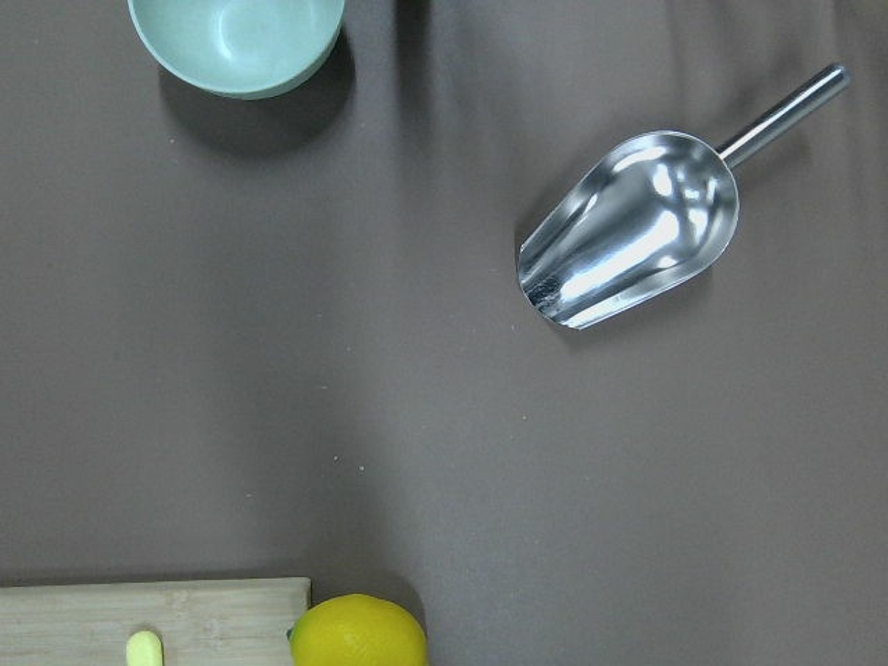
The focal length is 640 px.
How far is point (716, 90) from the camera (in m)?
0.454
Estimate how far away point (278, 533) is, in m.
0.443
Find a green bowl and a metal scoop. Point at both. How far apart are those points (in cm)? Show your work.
Green bowl: pixel (244, 49), depth ≈ 44.0 cm
Metal scoop: pixel (648, 218), depth ≈ 42.4 cm
Gap across the image ≈ 29.7 cm
Depth gap = 44.0 - 42.4 = 1.6 cm
Total distance = √(gap across the image² + depth gap²) = √(29.7² + 1.6²) = 29.7 cm
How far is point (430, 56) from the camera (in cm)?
45.1
